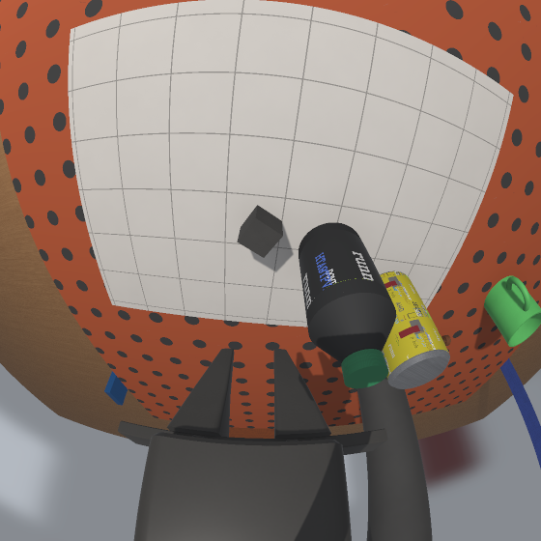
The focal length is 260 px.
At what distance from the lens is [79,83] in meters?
0.151

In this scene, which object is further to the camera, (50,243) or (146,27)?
(50,243)

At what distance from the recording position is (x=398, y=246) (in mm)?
261

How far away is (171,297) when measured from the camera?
0.310 m

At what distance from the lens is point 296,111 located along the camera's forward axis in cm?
18.4

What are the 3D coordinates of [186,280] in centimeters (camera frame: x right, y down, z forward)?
(-9.8, 1.2, 29.3)

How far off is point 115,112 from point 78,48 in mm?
87

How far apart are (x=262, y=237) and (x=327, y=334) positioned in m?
0.102

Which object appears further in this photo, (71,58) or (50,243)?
(50,243)

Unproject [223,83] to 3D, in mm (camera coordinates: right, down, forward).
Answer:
(-38, -151, 169)

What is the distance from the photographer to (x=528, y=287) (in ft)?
0.989

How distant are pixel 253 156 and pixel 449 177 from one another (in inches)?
7.79

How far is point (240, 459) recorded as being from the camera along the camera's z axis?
0.221 ft

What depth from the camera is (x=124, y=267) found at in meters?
0.282

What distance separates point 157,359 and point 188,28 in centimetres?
46.0

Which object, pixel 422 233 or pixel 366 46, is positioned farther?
pixel 422 233

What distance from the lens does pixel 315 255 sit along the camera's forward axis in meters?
0.218
